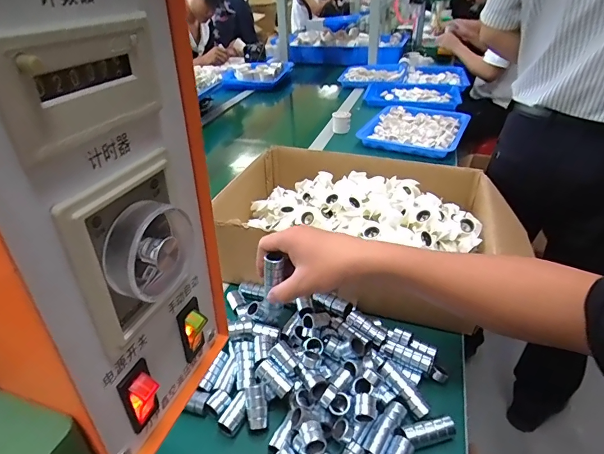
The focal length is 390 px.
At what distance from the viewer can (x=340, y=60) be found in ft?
6.488

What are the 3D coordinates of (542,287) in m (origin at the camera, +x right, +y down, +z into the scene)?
(0.225, 0.056, 0.367)

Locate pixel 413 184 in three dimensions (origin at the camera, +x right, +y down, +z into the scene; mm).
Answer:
(188, -72, 659)

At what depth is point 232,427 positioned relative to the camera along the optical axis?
1.344ft

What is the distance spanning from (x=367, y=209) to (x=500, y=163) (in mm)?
455

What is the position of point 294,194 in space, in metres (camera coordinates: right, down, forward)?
(-0.013, -0.063, 0.750)

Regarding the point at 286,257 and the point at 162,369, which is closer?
the point at 162,369

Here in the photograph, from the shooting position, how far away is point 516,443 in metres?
1.128

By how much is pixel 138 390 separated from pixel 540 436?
1354 mm

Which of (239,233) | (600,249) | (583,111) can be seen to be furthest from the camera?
(600,249)

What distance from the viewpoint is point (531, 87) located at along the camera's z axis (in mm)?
843

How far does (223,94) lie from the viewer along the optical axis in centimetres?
169.7

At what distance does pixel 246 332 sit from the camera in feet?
1.604

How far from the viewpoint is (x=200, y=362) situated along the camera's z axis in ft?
0.643

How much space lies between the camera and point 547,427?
1143 mm

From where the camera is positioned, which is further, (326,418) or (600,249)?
(600,249)

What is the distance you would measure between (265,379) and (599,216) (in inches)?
34.02

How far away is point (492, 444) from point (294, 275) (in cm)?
106.9

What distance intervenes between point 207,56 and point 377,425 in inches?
78.01

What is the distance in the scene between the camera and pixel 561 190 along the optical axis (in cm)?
86.1

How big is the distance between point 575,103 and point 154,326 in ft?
3.041

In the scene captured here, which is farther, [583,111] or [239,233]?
[583,111]

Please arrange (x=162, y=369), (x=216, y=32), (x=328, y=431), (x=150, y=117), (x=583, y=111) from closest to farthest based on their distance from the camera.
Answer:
(x=150, y=117), (x=162, y=369), (x=328, y=431), (x=583, y=111), (x=216, y=32)
